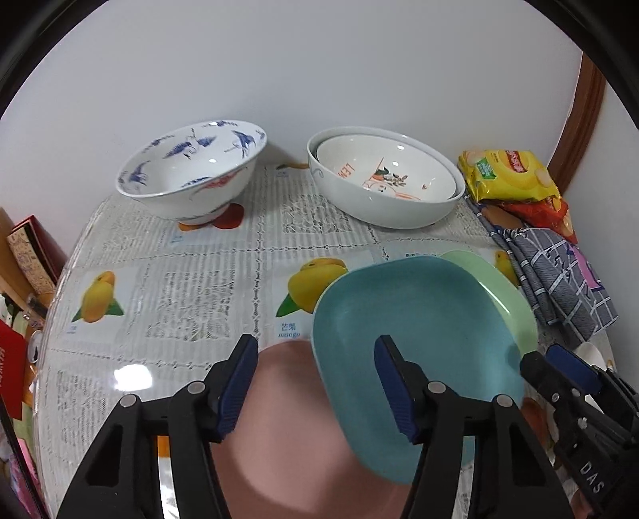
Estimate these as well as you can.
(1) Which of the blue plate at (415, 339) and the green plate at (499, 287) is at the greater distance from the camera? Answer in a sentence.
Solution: The green plate is deeper.
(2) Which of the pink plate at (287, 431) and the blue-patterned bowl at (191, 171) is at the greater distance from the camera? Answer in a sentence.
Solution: The blue-patterned bowl is deeper.
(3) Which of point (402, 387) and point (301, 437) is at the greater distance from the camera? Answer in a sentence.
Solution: Point (301, 437) is deeper.
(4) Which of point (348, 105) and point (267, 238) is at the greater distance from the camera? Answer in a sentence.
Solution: Point (348, 105) is deeper.
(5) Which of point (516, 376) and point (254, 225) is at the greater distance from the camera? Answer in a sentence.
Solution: Point (254, 225) is deeper.
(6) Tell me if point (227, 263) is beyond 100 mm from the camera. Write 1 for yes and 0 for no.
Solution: 1
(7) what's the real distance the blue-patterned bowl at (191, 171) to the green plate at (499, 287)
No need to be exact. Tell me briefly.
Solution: roughly 411 mm
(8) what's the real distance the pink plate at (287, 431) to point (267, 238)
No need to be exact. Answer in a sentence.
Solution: I'd say 185 mm.
